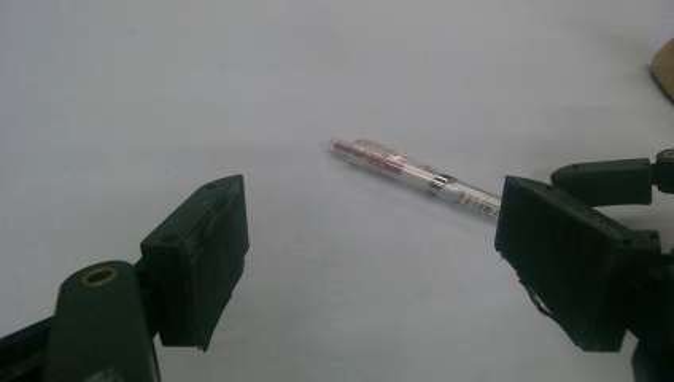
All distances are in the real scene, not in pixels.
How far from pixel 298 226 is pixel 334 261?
2.2cm

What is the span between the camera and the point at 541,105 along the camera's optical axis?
247mm

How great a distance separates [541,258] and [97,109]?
7.71 inches

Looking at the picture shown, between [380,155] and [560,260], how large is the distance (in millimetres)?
111

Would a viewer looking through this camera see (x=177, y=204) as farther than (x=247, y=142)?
No

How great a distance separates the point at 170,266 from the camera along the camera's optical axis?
0.066 meters

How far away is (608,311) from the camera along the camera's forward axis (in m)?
0.067

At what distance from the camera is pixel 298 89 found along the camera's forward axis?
0.204 m

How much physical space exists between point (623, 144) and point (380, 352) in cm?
23.5

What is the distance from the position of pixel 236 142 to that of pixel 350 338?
0.349 ft

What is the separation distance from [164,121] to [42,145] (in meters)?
0.051

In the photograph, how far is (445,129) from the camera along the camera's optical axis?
20.9cm

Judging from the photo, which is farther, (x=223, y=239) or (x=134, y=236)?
(x=134, y=236)

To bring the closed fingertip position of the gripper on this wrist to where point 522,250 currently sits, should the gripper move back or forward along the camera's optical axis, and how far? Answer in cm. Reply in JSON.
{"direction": "back", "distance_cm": 2.5}

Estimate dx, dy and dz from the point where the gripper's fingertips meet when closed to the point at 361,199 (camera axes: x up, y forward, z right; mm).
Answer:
(-2, 56, 2)

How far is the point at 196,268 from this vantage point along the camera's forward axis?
69 millimetres

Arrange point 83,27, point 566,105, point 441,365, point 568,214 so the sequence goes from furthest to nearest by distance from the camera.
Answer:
point 566,105 > point 83,27 > point 441,365 > point 568,214

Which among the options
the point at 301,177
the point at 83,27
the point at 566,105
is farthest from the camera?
the point at 566,105

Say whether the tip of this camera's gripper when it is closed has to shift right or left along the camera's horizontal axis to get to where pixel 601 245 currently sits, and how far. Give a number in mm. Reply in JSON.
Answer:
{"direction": "right", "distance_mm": 41}

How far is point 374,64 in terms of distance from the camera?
23.4cm

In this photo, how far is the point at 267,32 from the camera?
0.231 metres

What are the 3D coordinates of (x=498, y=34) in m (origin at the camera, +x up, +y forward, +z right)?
(0.137, 0.298, 0.140)

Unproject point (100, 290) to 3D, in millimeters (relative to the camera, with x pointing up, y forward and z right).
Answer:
(-18, 61, -42)

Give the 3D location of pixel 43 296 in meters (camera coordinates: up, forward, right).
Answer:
(-0.037, 0.119, -0.102)

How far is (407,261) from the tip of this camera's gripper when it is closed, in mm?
55

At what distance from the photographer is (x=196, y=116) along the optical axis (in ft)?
0.582

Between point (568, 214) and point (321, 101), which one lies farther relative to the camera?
point (321, 101)
